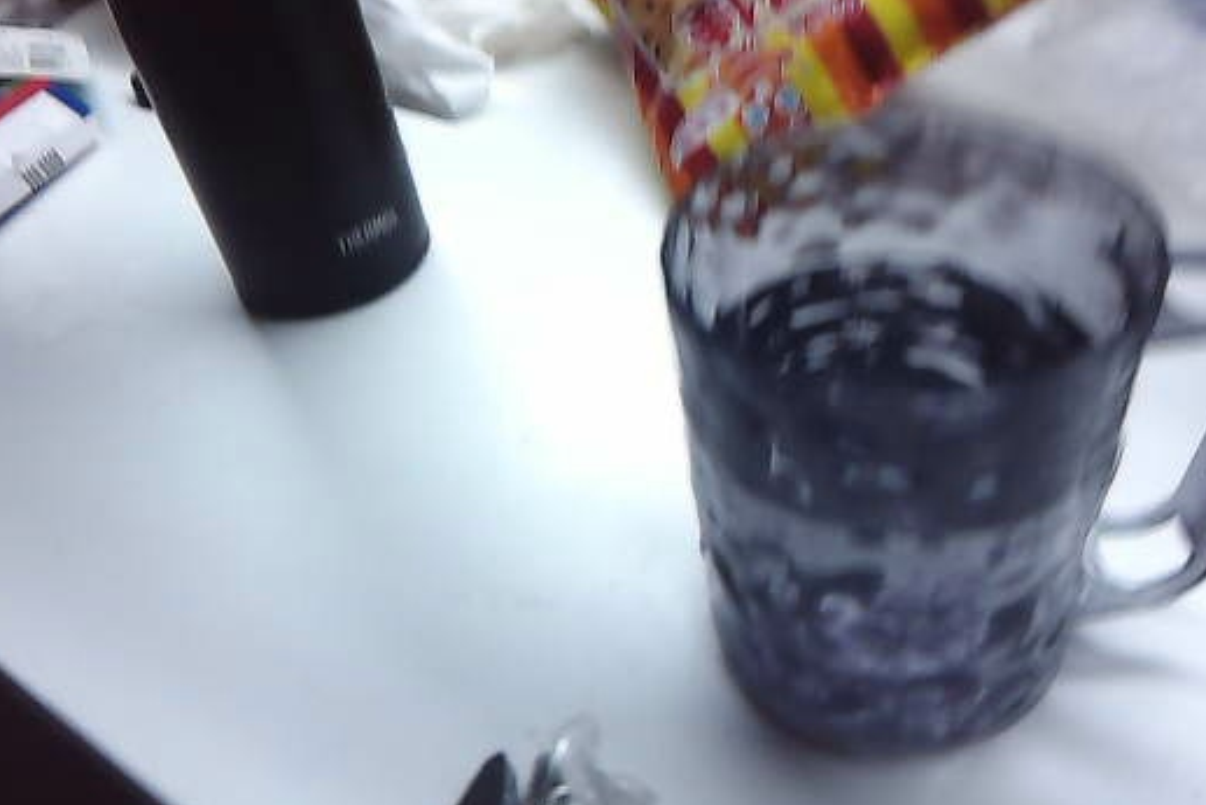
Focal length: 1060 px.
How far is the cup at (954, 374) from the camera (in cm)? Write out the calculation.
Actual size ≈ 11.9 cm
Opposite edges: (772, 718), (1074, 149)
Size in the image = √((1074 - 772)² + (718 - 149)²) = 644 px
Depth = focal length × actual size / size in the image = 1060 × 11.9 / 644 = 19.6 cm
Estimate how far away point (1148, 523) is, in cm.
22.1
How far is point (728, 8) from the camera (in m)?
0.357
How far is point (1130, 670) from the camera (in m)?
0.210
